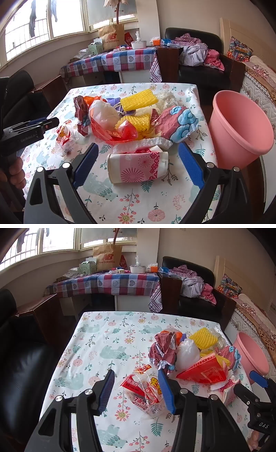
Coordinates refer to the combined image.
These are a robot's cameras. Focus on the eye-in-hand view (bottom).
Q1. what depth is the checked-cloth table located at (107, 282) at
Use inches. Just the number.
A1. 32.1

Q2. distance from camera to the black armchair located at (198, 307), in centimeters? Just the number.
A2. 86.9

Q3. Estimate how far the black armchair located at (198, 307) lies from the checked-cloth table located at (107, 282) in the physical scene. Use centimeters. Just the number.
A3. 89.2

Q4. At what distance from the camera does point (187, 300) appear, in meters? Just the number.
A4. 0.874

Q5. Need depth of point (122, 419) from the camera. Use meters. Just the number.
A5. 0.134

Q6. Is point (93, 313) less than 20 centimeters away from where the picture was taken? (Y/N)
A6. N

